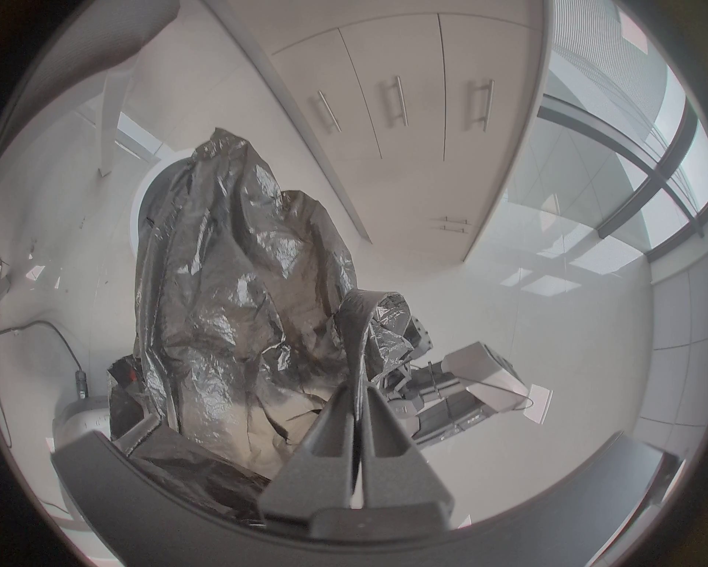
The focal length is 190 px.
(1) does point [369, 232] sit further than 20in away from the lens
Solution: Yes.
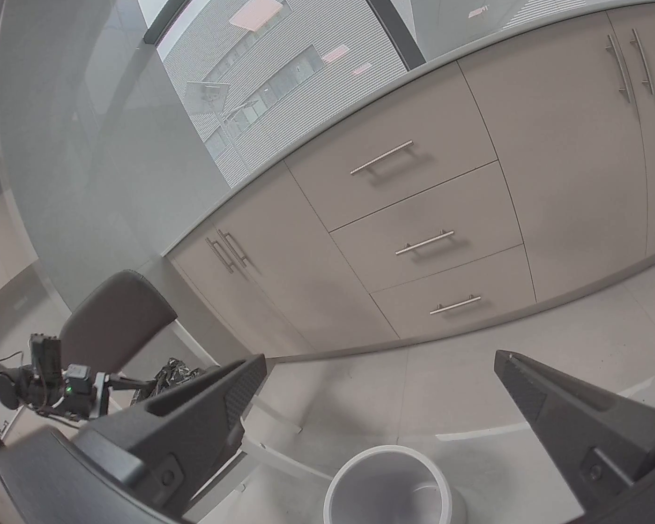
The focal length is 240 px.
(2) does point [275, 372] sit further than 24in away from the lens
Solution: Yes.
